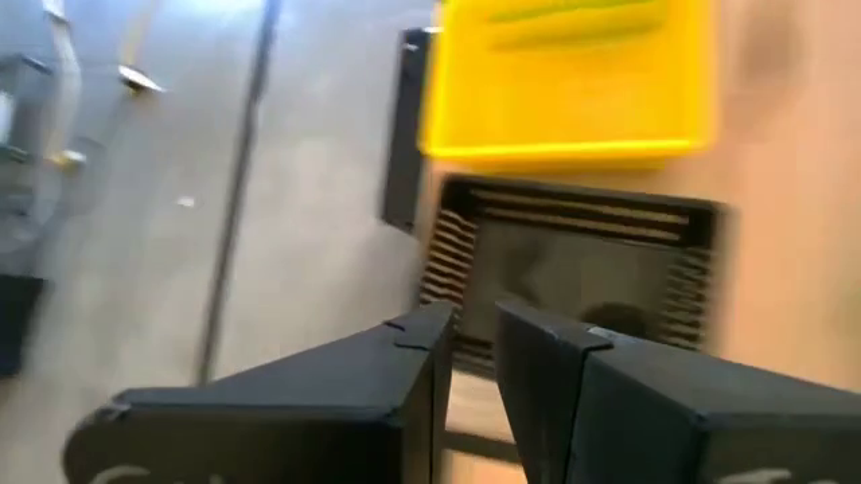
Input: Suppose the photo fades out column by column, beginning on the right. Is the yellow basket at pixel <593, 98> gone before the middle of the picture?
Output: yes
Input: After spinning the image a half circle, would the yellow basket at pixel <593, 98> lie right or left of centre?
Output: left
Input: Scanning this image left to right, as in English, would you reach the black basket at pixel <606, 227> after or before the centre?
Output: after
